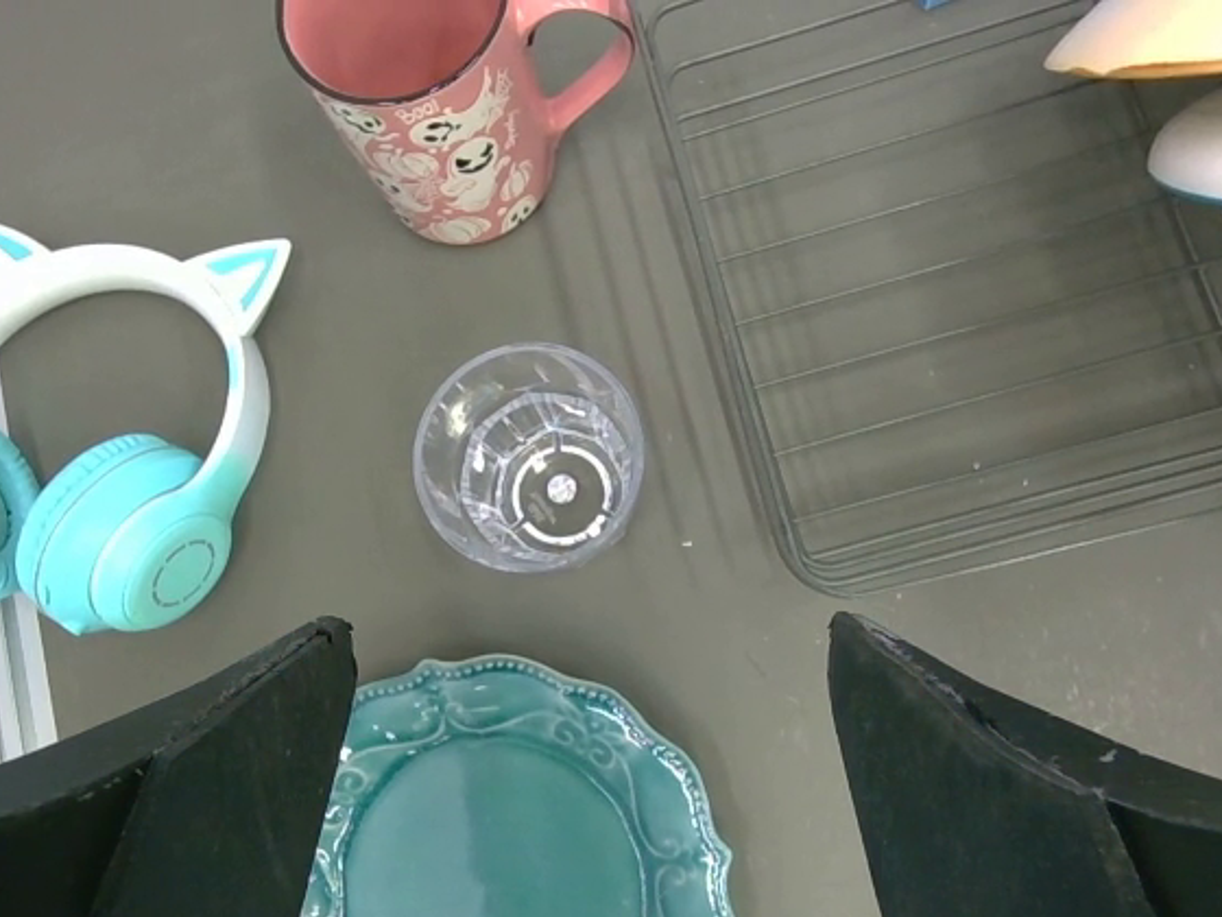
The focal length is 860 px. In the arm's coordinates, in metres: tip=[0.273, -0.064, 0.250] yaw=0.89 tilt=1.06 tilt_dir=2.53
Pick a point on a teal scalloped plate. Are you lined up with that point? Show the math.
Teal scalloped plate: at (522, 863)
Spot straight below the gripper: (654, 666)
Error right in the picture ~ -0.058 m
Error up in the picture ~ -0.084 m
Picture right, in the arm's axes = (cos(yaw), sin(yaw)) = (cos(0.89), sin(0.89)) = (0.629, 0.777)
Picture up, in the arm's axes = (-sin(yaw), cos(yaw)) = (-0.777, 0.629)
Move = error right * picture right + error up * picture up = -0.058 * (0.629, 0.777) + (-0.084) * (-0.777, 0.629) = (0.029, -0.098) m
Target = tip + move = (0.273, -0.064) + (0.029, -0.098) = (0.302, -0.162) m
Length of the move = sqrt(0.029**2 + (-0.098)**2) = 0.102 m
Lined up (within 0.02 m)? 0.102 >= 0.02, so no
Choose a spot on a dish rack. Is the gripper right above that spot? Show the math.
Dish rack: at (993, 348)
Spot straight below the gripper: (654, 666)
Error right in the picture ~ 0.152 m
Error up in the picture ~ 0.138 m
Picture right, in the arm's axes = (cos(yaw), sin(yaw)) = (cos(0.89), sin(0.89)) = (0.629, 0.777)
Picture up, in the arm's axes = (-sin(yaw), cos(yaw)) = (-0.777, 0.629)
Move = error right * picture right + error up * picture up = 0.152 * (0.629, 0.777) + 0.138 * (-0.777, 0.629) = (-0.012, 0.205) m
Target = tip + move = (0.273, -0.064) + (-0.012, 0.205) = (0.261, 0.141) m
Length of the move = sqrt((-0.012)**2 + 0.205**2) = 0.205 m
Lined up (within 0.02 m)? 0.205 >= 0.02, so no
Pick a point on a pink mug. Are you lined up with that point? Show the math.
Pink mug: at (470, 175)
Spot straight below the gripper: (654, 666)
Error right in the picture ~ -0.071 m
Error up in the picture ~ 0.199 m
Picture right, in the arm's axes = (cos(yaw), sin(yaw)) = (cos(0.89), sin(0.89)) = (0.629, 0.777)
Picture up, in the arm's axes = (-sin(yaw), cos(yaw)) = (-0.777, 0.629)
Move = error right * picture right + error up * picture up = -0.071 * (0.629, 0.777) + 0.199 * (-0.777, 0.629) = (-0.199, 0.070) m
Target = tip + move = (0.273, -0.064) + (-0.199, 0.070) = (0.074, 0.006) m
Length of the move = sqrt((-0.199)**2 + 0.070**2) = 0.211 m
Lined up (within 0.02 m)? 0.211 >= 0.02, so no
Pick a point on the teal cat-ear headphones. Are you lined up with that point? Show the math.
Teal cat-ear headphones: at (121, 546)
Spot straight below the gripper: (654, 666)
Error right in the picture ~ -0.211 m
Error up in the picture ~ 0.045 m
Picture right, in the arm's axes = (cos(yaw), sin(yaw)) = (cos(0.89), sin(0.89)) = (0.629, 0.777)
Picture up, in the arm's axes = (-sin(yaw), cos(yaw)) = (-0.777, 0.629)
Move = error right * picture right + error up * picture up = -0.211 * (0.629, 0.777) + 0.045 * (-0.777, 0.629) = (-0.168, -0.136) m
Target = tip + move = (0.273, -0.064) + (-0.168, -0.136) = (0.105, -0.200) m
Length of the move = sqrt((-0.168)**2 + (-0.136)**2) = 0.216 m
Lined up (within 0.02 m)? 0.216 >= 0.02, so no
